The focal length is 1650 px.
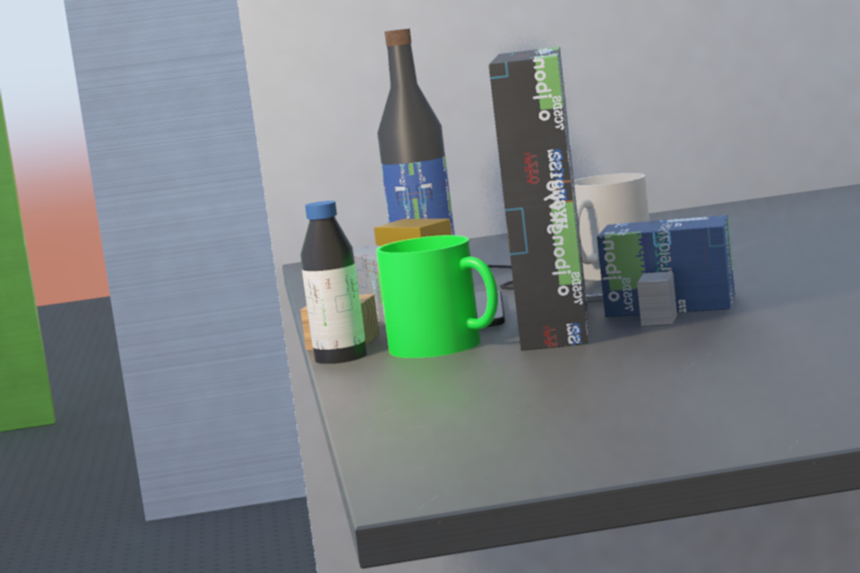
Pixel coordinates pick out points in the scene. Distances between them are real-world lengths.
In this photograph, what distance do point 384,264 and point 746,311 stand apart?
0.355 m

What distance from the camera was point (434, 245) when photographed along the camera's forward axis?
1.642 metres

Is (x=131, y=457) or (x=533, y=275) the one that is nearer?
(x=533, y=275)

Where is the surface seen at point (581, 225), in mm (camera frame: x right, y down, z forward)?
(171, -69, 1857)

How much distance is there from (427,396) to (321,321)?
0.670ft

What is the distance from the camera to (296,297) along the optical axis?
1.980 m

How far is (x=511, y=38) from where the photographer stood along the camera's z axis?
223.4 cm

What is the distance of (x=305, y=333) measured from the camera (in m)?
1.670

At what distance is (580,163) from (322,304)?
778 mm

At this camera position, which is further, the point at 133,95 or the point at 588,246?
the point at 133,95

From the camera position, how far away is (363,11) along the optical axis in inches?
86.72

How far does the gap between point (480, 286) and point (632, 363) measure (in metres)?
0.477

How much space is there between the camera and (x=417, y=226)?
72.07 inches

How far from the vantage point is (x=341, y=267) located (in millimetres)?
1583

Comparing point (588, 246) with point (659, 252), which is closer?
point (659, 252)

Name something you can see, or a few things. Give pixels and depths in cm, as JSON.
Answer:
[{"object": "bottle", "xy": [411, 142], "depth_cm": 189.0}, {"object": "mug", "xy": [433, 295], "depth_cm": 156.5}]

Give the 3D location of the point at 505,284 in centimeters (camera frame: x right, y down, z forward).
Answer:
(8.7, -0.3, 188.7)

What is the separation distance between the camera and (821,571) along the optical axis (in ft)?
7.942
